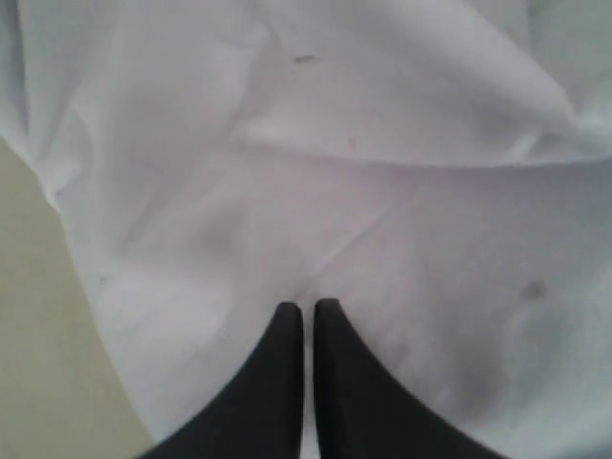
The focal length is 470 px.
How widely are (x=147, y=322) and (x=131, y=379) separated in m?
0.022

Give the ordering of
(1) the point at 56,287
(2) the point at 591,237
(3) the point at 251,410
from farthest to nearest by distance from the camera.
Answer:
(1) the point at 56,287 → (2) the point at 591,237 → (3) the point at 251,410

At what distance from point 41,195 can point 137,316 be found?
0.083 metres

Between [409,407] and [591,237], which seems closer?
[409,407]

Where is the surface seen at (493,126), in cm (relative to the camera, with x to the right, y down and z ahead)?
(5.8, -2.5, 14.4)

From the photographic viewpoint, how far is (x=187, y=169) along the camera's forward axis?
18.2 centimetres

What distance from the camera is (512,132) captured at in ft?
0.463

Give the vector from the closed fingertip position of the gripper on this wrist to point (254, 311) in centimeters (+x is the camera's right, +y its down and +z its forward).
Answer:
(-1.7, 0.5, 4.9)

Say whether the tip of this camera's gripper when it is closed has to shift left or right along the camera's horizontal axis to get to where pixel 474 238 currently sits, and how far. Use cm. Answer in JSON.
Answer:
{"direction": "right", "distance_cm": 5.2}

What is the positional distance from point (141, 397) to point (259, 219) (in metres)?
0.082

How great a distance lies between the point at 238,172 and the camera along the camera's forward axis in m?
0.176

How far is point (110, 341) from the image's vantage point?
18.4cm

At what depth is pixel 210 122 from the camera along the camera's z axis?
0.181 m

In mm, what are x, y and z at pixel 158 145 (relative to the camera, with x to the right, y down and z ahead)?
(-57, -25, 185)

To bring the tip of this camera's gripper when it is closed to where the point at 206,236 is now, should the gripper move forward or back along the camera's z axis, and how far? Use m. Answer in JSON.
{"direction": "forward", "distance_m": 0.056}

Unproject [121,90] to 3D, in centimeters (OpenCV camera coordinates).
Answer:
(-7.2, -4.7, 18.8)

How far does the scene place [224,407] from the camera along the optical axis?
0.236 feet

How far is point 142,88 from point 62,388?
13.5cm

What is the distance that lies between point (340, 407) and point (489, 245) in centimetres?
8.9

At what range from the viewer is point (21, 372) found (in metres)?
0.219

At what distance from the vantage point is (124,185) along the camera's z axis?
184mm

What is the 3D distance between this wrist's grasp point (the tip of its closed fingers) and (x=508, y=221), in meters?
0.071

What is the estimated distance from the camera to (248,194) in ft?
0.573

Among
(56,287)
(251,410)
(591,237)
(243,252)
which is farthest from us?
(56,287)

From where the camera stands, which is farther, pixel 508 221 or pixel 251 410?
pixel 508 221

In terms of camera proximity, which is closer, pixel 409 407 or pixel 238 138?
pixel 409 407
